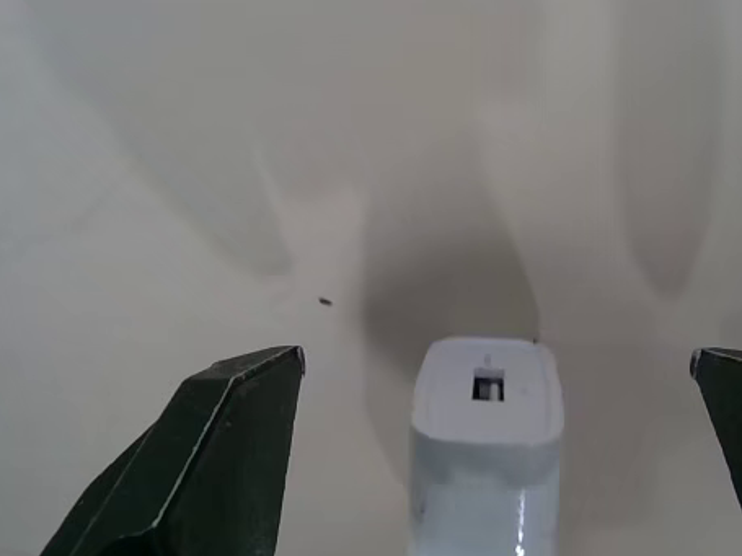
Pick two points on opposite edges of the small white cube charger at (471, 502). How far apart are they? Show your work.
Real size ~ 2.4 cm
Edge pixels: (409, 500), (559, 506)
Size in the image = sqrt((559 - 409)**2 + (506 - 500)**2) = 150 px
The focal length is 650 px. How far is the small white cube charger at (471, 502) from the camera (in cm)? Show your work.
Distance = focal length * real size / size in the image = 650 * 2.4 / 150 = 10.4 cm
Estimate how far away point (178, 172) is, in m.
0.121
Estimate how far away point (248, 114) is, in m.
0.116
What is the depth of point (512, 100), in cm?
11.3
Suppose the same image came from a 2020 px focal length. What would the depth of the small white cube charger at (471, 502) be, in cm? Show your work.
Distance = focal length * real size / size in the image = 2020 * 2.4 / 150 = 32.3 cm
